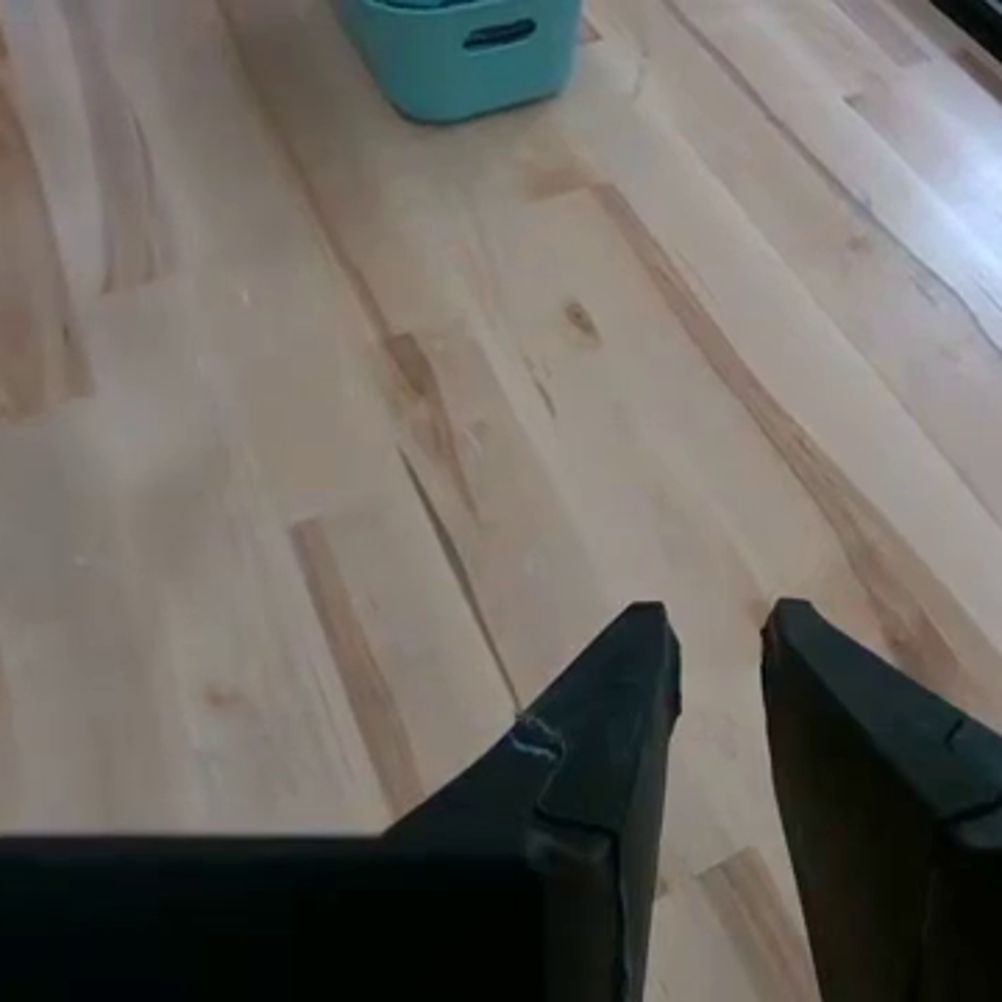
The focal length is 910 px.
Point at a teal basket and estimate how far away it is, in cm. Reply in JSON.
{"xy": [466, 59], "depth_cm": 37.8}
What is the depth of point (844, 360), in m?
0.35
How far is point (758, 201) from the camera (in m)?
0.40
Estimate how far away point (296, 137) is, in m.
0.40
